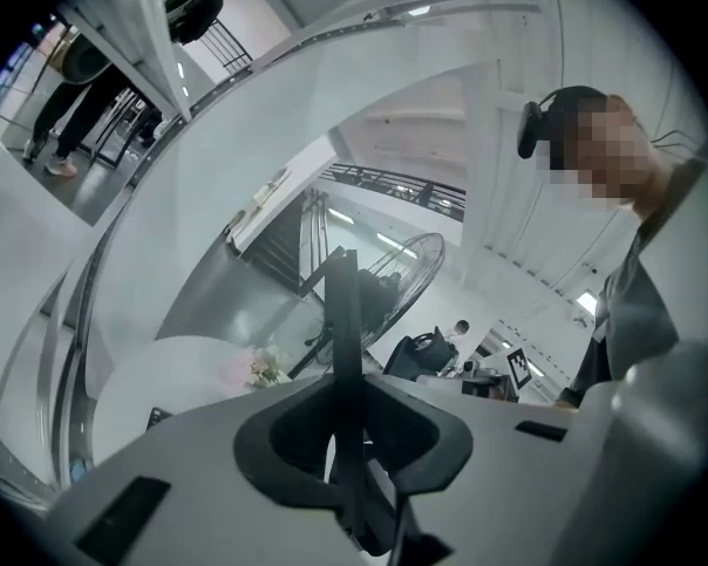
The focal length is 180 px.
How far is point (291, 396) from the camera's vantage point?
71 millimetres

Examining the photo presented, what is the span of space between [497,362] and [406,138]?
17.106 ft

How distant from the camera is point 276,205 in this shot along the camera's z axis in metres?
2.20

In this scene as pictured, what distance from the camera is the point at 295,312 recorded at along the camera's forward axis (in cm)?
303.8

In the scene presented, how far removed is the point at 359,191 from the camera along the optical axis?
12.450 feet

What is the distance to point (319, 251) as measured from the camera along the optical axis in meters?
3.73

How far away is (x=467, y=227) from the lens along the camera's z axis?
6.800 ft

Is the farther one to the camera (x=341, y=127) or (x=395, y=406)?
(x=341, y=127)

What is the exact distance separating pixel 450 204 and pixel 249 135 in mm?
3706

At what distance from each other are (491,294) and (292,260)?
3.78 metres

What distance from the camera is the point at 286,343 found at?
2.82 metres

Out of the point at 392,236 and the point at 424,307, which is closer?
the point at 424,307

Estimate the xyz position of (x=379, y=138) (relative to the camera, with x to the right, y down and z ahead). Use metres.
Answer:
(0.751, -4.086, 4.222)

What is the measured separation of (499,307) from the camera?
2.84 m

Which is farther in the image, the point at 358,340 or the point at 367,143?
the point at 367,143

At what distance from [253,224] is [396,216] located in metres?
2.40

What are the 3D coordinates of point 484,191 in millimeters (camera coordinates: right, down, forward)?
(1409, -981, 1558)

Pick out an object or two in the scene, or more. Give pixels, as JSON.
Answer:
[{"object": "handset", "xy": [157, 417]}]
